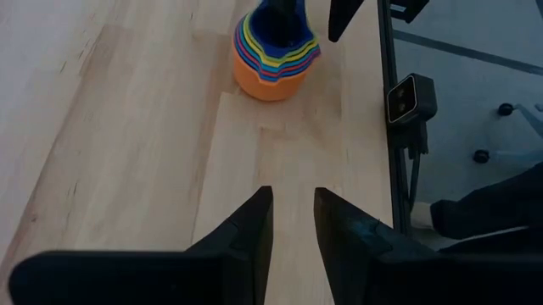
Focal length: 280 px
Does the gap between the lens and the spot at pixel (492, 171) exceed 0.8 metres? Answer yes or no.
Yes

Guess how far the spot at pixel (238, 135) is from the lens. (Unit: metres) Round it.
It's 0.3 metres away.

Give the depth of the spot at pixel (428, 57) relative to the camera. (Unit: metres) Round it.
Roughly 1.5 metres.

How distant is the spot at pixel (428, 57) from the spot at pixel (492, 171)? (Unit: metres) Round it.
approx 0.7 metres

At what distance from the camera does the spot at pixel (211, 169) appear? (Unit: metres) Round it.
Roughly 0.3 metres.

